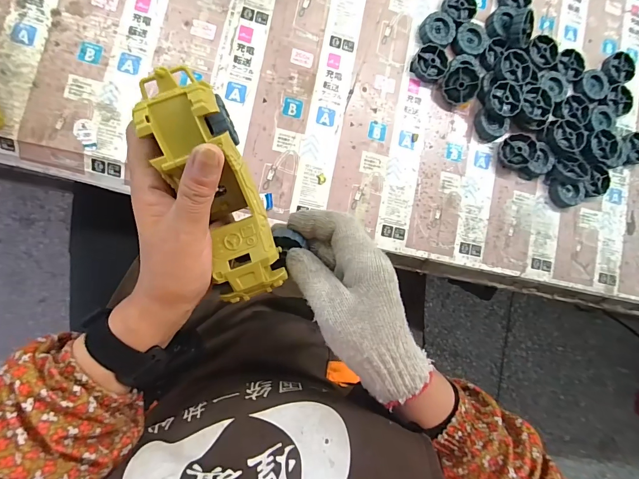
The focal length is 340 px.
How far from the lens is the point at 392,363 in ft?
0.86

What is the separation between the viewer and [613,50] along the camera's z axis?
43.5 centimetres

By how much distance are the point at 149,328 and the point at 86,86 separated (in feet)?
0.82

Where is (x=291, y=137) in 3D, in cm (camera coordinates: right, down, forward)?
(-2.9, -10.7, 35.9)

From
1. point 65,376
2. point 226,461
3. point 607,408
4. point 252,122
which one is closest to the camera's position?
point 65,376

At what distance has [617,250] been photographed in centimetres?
42.4

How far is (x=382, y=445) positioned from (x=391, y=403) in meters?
0.03

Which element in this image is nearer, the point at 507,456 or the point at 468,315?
the point at 507,456

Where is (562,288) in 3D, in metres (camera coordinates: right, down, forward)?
(0.298, 0.060, 0.427)

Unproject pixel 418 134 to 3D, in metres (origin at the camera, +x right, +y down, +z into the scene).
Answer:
(0.111, -0.119, 0.387)

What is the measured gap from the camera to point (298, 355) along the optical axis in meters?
0.41

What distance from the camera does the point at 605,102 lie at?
423 mm

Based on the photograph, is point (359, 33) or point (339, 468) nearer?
point (339, 468)

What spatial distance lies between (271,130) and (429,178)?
18.3 centimetres

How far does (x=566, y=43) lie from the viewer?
16.73 inches

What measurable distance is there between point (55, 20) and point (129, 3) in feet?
0.23

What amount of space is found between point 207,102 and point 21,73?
24.4 cm

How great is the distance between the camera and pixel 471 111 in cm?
40.4

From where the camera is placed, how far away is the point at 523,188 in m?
0.41

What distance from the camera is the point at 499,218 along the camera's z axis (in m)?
0.41

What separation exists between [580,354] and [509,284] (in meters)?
1.00

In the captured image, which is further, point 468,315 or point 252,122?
point 468,315

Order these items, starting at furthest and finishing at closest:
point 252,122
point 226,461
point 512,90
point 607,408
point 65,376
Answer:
point 607,408 > point 512,90 > point 252,122 > point 226,461 > point 65,376
